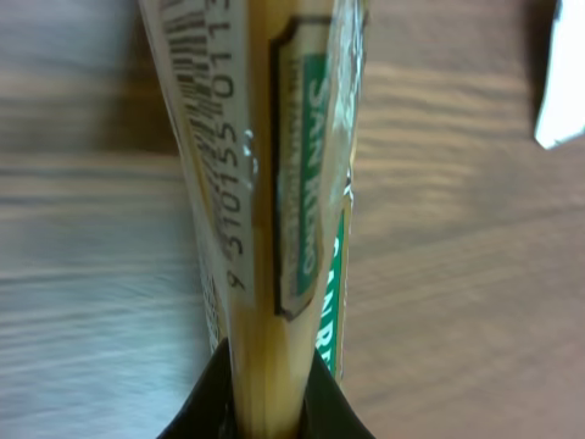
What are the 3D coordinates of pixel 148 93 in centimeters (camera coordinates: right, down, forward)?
(-5.1, -4.4, 13.5)

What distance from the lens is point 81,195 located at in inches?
5.30

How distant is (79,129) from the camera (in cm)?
13.0

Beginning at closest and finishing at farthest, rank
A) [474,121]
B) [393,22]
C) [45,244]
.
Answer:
[45,244], [393,22], [474,121]

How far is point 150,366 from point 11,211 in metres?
0.080

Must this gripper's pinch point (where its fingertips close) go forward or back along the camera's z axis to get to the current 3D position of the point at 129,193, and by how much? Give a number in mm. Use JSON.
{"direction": "forward", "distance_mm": 46}

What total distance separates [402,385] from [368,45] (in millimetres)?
170

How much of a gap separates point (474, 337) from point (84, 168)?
0.212 metres

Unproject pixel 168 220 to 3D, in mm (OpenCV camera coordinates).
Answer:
(-47, 0, 148)

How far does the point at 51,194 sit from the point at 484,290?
0.211 m

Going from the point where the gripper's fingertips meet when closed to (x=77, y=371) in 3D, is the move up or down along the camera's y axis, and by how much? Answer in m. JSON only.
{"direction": "down", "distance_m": 0.025}

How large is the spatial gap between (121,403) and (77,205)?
8.4 cm

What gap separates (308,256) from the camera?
60mm

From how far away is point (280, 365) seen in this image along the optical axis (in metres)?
0.062

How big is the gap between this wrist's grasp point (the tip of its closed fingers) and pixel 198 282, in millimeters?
72

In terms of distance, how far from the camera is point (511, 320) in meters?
0.232

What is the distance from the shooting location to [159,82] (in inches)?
5.32

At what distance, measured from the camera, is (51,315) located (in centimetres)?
14.0

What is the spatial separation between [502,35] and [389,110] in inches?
2.61

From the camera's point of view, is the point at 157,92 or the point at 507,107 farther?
the point at 507,107

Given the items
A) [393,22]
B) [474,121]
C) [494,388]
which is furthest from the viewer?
[494,388]

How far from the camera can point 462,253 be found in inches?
8.11

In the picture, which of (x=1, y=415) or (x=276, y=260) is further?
(x=1, y=415)

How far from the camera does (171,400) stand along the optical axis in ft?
0.547

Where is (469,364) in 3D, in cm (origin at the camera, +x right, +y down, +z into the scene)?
(9.9, 8.1, 22.9)

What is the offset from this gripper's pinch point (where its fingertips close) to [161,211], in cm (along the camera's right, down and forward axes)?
(-4.3, -3.7, 5.2)

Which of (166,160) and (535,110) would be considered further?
(535,110)
